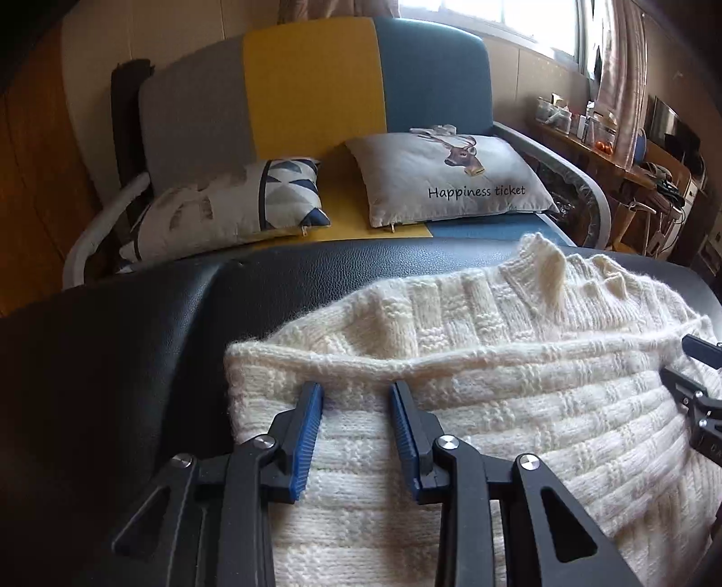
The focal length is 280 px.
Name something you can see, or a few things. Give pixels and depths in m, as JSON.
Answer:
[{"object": "armchair", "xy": [316, 90], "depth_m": 0.567}, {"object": "black padded desk", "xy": [136, 325], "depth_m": 0.185}]

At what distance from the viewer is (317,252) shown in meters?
0.23

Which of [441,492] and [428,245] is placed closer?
[441,492]

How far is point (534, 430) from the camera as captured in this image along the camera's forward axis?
0.10 metres

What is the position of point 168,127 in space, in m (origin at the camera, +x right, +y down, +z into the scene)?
(-0.562, -0.566, 0.548)

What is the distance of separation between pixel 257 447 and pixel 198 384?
102mm

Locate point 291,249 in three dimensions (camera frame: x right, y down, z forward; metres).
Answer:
(-0.055, -0.057, 0.231)

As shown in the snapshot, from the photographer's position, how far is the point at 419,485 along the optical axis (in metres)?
0.07

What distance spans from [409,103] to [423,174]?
29.9 centimetres

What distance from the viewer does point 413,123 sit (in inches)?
25.79

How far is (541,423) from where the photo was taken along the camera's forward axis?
96 millimetres

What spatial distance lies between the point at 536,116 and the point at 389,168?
37.28 inches

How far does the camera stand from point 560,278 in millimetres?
159

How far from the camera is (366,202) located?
25.46 inches

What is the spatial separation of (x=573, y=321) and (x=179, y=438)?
0.26 meters

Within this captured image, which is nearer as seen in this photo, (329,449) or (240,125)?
(329,449)

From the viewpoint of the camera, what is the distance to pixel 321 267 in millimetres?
212

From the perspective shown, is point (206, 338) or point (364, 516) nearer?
point (364, 516)
